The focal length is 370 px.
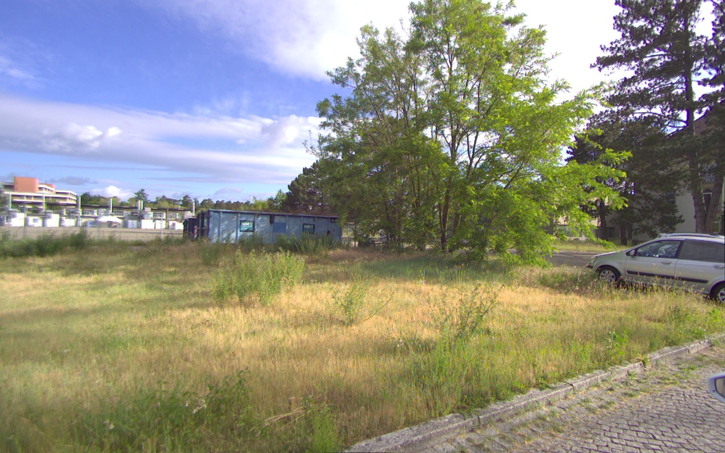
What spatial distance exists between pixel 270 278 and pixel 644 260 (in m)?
9.24

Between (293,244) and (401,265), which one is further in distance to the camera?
(293,244)

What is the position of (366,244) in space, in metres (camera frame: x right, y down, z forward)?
(0.04, 0.68, 17.71)

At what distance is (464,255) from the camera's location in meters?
11.6

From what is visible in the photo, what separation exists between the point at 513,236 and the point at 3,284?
43.2 ft

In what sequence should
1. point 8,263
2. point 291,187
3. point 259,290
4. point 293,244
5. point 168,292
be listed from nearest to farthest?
1. point 259,290
2. point 168,292
3. point 8,263
4. point 293,244
5. point 291,187

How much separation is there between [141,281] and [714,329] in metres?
11.1

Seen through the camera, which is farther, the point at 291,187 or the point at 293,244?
the point at 291,187

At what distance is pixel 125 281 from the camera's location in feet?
29.2

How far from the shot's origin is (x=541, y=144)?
10.5 m

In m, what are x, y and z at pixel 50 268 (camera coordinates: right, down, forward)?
(-8.59, 1.02, 10.14)

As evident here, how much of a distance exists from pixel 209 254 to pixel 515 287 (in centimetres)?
891

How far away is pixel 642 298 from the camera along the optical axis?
7156mm

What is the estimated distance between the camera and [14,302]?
6403 mm

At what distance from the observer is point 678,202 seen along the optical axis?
48.5m

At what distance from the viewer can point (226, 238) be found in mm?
14654

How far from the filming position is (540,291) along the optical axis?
347 inches

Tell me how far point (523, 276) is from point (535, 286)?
3.55ft

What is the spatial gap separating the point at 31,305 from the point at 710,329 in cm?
1118

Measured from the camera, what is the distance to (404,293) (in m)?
8.03

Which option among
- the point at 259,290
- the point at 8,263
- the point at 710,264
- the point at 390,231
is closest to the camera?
the point at 259,290

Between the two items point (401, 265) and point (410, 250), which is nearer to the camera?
point (401, 265)

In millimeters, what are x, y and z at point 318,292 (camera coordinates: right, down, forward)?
(-1020, 1313, 8049)
